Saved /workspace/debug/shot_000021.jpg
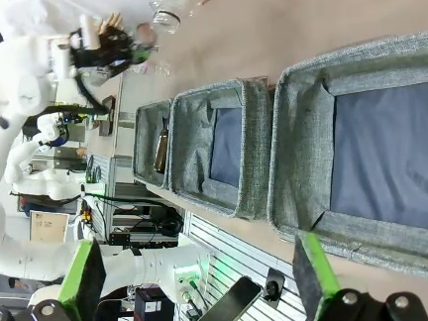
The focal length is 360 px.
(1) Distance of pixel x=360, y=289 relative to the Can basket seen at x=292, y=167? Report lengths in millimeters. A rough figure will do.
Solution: 194 mm
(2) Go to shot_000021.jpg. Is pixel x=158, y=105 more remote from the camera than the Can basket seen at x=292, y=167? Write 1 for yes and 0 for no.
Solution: 1
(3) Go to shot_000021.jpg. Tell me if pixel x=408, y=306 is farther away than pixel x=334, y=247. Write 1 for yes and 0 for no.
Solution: 0
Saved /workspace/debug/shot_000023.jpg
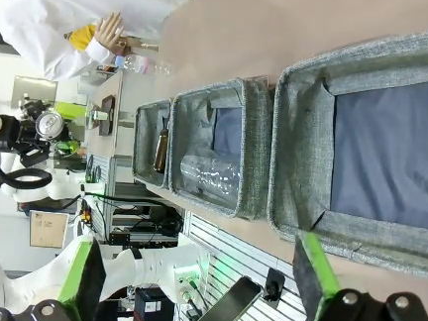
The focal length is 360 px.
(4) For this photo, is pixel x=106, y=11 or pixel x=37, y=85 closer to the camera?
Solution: pixel x=106, y=11
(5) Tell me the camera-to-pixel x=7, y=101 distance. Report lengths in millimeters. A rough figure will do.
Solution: 5104 mm
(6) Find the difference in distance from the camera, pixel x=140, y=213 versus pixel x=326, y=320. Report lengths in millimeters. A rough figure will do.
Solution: 2498 mm
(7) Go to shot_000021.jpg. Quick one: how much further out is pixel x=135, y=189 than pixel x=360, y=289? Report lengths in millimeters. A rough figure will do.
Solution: 2167 mm
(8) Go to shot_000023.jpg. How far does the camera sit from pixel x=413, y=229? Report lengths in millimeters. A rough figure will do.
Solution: 357 mm
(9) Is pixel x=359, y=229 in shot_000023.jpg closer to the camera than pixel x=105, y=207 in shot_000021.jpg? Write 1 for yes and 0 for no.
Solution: 1
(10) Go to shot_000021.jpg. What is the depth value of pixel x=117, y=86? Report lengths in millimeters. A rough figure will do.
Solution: 2454 mm
